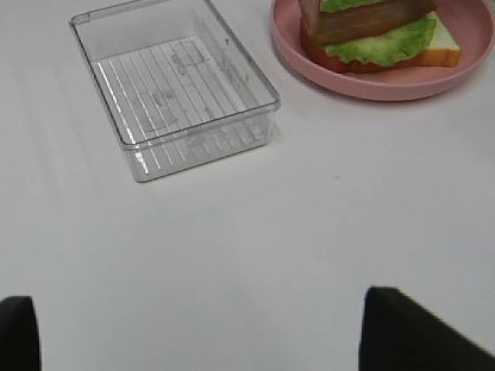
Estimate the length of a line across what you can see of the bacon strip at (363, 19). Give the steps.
Physical size ≈ 11.6 cm
Opposite edges: (317, 31), (434, 3)
Apparent size = √((434 − 317)² + (31 − 3)²) = 120 px
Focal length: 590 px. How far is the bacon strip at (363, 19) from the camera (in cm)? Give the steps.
Distance = focal length × physical size / apparent size = 590 × 11.6 / 120 = 57.0 cm
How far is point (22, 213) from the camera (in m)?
0.460
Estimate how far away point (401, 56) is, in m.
0.528
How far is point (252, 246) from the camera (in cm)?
43.0
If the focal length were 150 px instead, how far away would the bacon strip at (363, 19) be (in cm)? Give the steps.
Distance = focal length × physical size / apparent size = 150 × 11.6 / 120 = 14.5 cm
